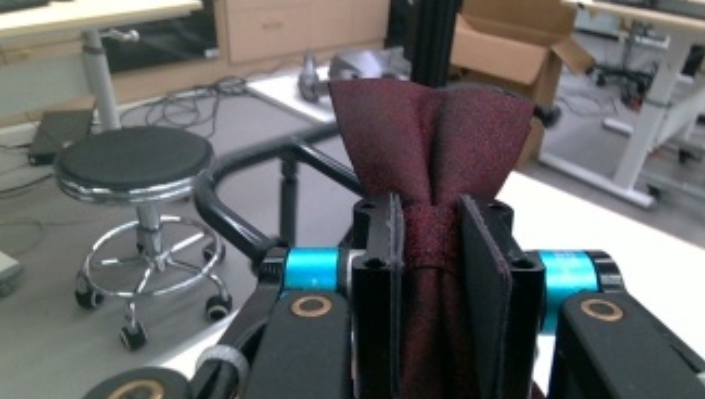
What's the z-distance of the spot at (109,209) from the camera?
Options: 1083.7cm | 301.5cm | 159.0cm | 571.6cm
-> 159.0cm
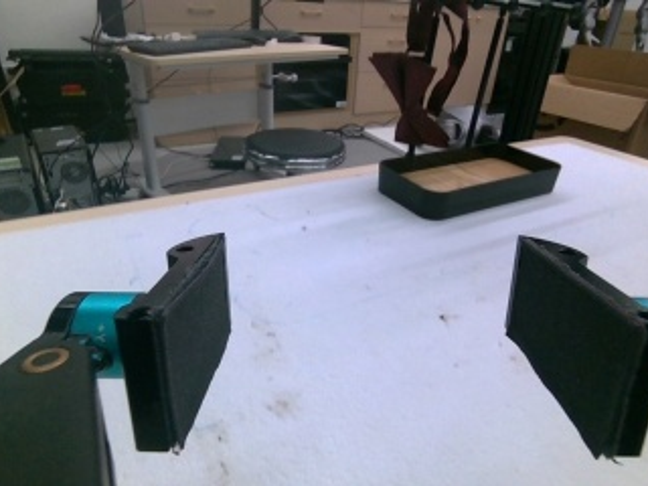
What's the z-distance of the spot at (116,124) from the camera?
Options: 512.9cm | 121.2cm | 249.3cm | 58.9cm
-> 249.3cm
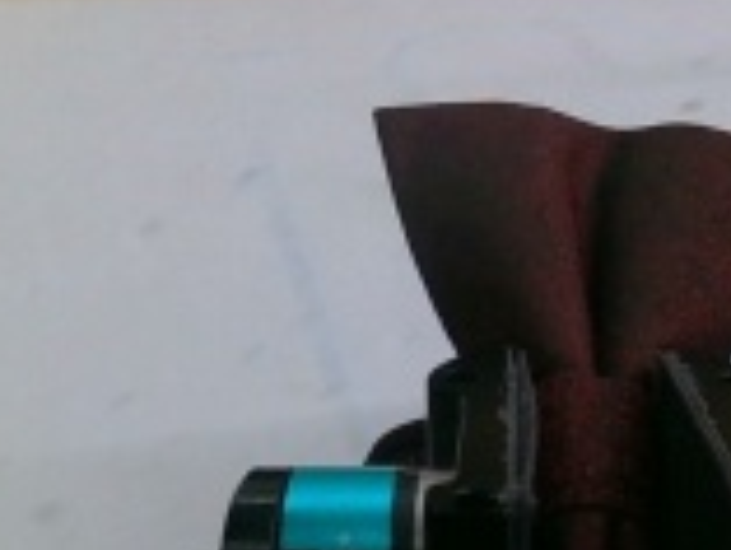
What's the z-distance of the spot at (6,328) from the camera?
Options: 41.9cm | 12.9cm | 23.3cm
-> 23.3cm
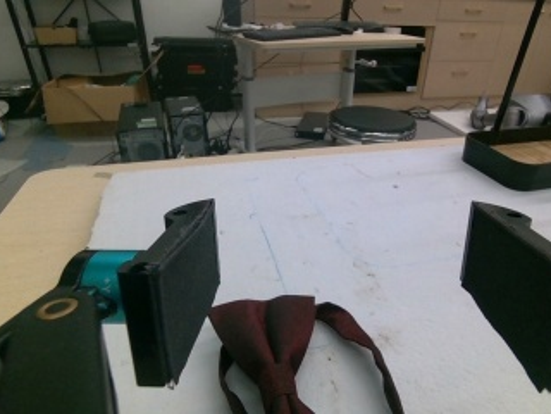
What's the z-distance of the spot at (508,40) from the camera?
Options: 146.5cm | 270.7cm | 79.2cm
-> 270.7cm
